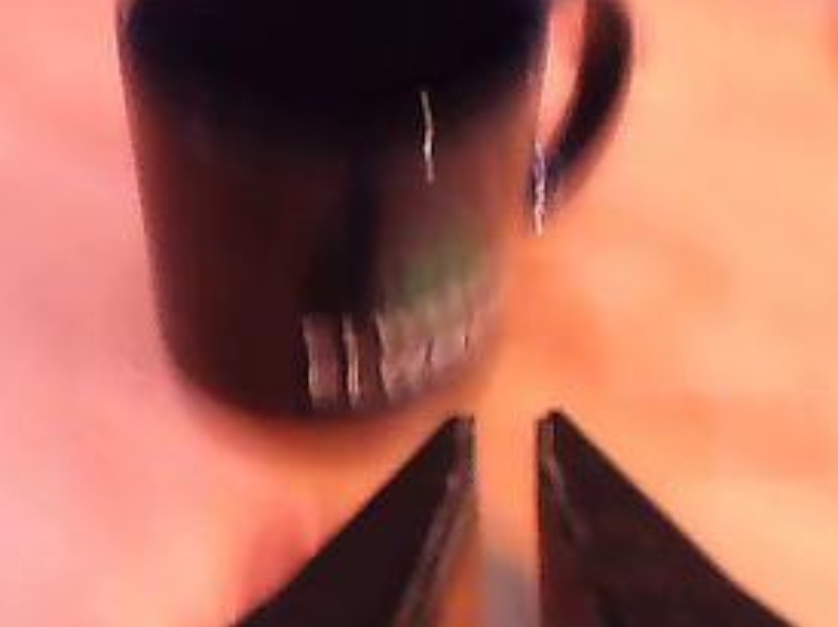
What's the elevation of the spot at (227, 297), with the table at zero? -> Its height is 4.9 cm.
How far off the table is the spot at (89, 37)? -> Its height is 0.0 cm.
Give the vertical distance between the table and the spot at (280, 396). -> Its height is 2.2 cm.
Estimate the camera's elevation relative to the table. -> The camera is at 25.9 cm.
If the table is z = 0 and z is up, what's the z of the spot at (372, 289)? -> Its height is 5.8 cm.
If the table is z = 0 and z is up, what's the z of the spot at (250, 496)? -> It's 0.0 cm up.
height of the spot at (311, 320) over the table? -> It's 4.9 cm up.
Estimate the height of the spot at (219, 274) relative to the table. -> Its height is 5.6 cm.
